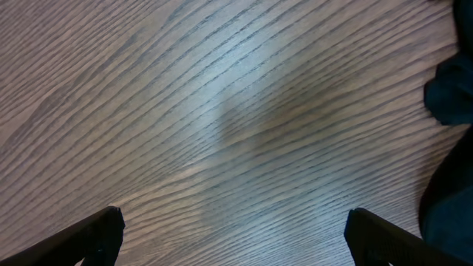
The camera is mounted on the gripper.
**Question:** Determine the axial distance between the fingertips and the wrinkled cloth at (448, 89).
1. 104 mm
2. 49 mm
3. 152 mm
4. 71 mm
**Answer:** 1.

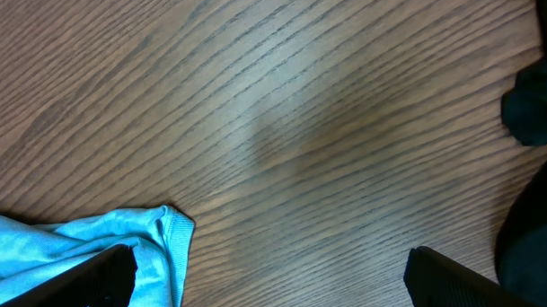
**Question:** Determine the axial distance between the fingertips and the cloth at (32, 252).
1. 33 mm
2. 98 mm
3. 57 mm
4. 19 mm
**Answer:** 2.

